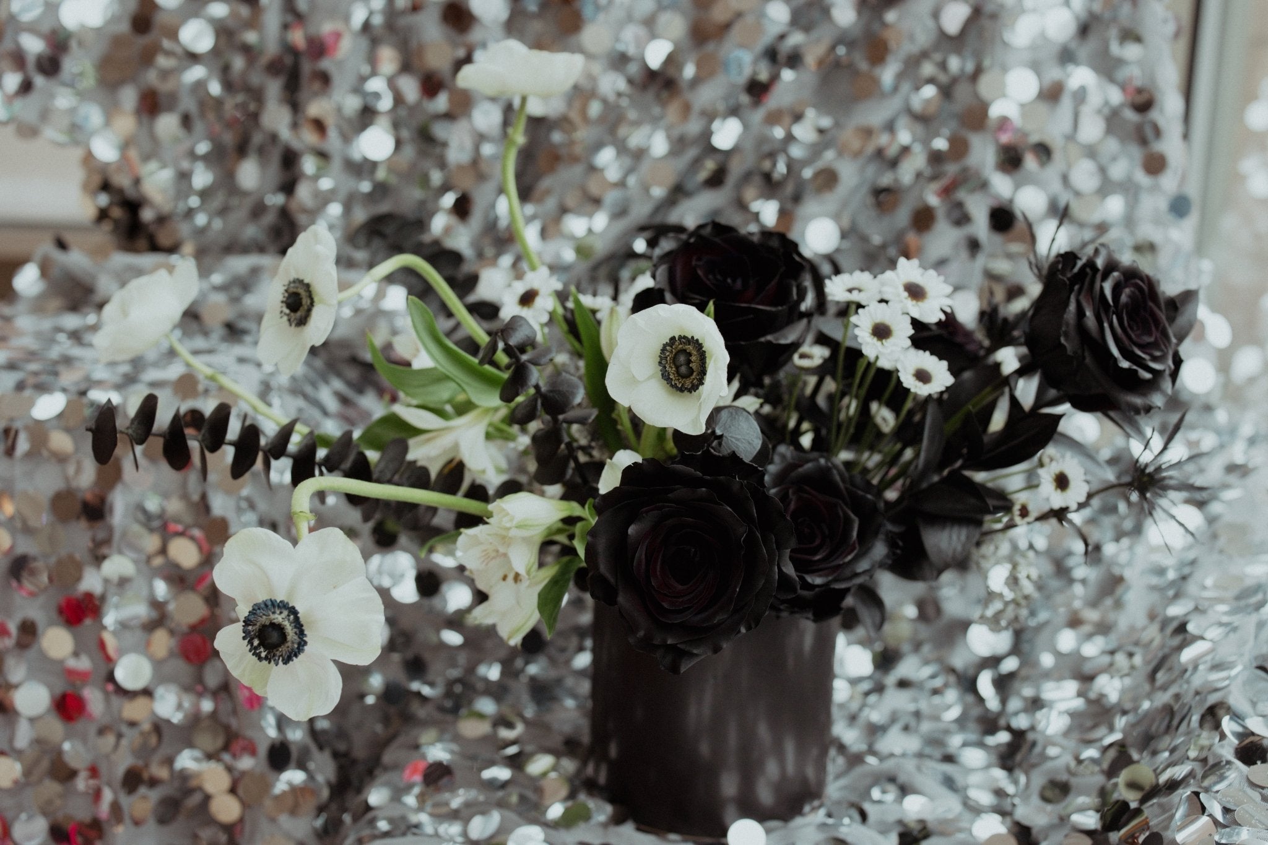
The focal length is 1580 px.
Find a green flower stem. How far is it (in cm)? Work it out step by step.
Location: (374, 493)
Endpoints: (291, 498), (491, 511)
Size in the image = √((491 − 291)² + (511 − 498)²) = 200 px
Real size ≈ 8.8 cm
Distance from the camera = focal length × real size ÷ size in the image = 1580 × 8.8 ÷ 200 = 69.5 cm
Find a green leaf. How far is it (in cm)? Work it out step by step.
Location: (596, 374)
Endpoints: (574, 290), (614, 451)
Size in the image = √((614 − 574)² + (451 − 290)²) = 166 px
Real size ≈ 8.0 cm
Distance from the camera = focal length × real size ÷ size in the image = 1580 × 8.0 ÷ 166 = 76.1 cm
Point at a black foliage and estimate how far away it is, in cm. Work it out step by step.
Location: (280, 447)
Endpoints: (94, 417), (501, 493)
Size in the image = √((501 − 94)² + (493 − 417)²) = 414 px
Real size ≈ 19.6 cm
Distance from the camera = focal length × real size ÷ size in the image = 1580 × 19.6 ÷ 414 = 74.8 cm
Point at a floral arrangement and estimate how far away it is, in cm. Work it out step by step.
Location: (654, 429)
Endpoints: (99, 460), (1172, 384)
Size in the image = √((1172 − 99)² + (460 − 384)²) = 1076 px
Real size ≈ 50.6 cm
Distance from the camera = focal length × real size ÷ size in the image = 1580 × 50.6 ÷ 1076 = 74.3 cm
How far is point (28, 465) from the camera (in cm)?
88.6
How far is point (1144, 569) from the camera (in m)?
0.996
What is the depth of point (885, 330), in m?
0.732
